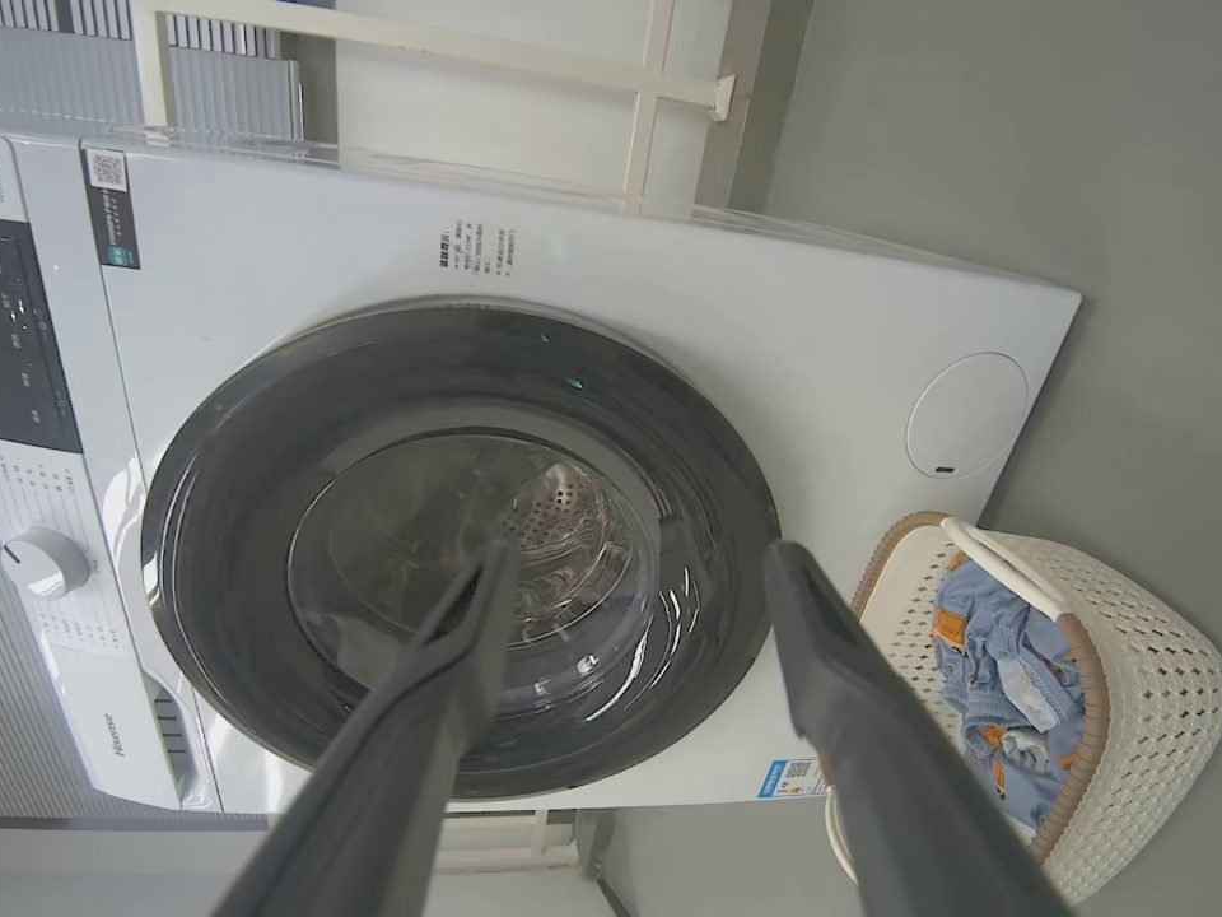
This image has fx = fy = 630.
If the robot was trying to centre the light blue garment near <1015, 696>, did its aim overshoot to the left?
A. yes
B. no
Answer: A. yes
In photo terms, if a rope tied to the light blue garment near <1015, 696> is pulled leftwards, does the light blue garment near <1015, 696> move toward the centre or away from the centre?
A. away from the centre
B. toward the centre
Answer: B. toward the centre
